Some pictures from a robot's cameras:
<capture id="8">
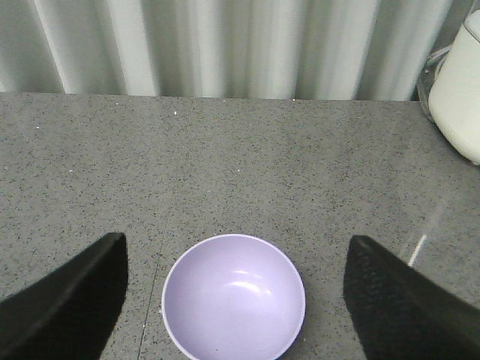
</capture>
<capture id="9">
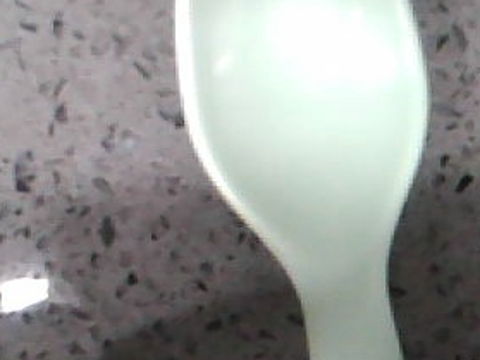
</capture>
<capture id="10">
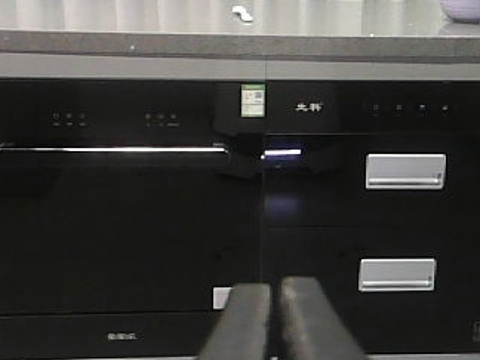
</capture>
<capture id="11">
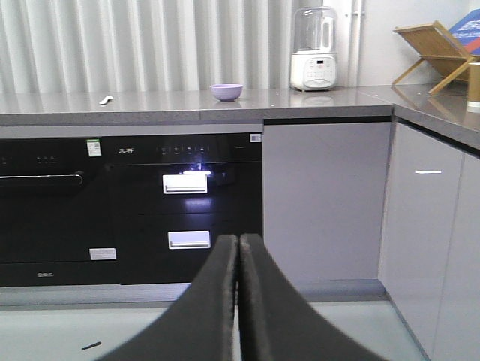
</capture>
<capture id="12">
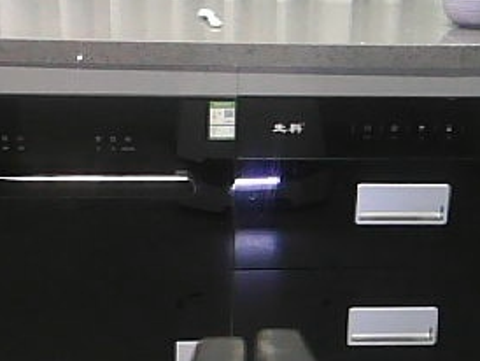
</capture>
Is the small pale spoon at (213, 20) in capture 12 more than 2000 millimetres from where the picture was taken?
No
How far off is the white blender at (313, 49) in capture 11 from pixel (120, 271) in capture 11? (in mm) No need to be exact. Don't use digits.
One thousand two hundred ninety-three millimetres
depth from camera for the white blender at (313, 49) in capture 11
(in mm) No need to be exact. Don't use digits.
One thousand seven hundred forty millimetres
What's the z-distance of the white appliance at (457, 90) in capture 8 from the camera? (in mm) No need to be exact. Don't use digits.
Five hundred forty-three millimetres
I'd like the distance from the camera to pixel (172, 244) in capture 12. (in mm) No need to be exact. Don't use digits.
One thousand five hundred two millimetres
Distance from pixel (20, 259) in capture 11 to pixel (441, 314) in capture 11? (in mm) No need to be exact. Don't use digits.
One thousand five hundred six millimetres
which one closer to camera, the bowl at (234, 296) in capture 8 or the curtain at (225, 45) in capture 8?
The bowl
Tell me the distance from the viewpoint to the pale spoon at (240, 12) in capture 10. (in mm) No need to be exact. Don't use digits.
One thousand six hundred twenty-two millimetres
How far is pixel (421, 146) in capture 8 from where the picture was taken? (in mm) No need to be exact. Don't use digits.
Six hundred one millimetres
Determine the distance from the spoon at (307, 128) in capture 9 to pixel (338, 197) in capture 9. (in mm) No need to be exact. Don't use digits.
Ten millimetres
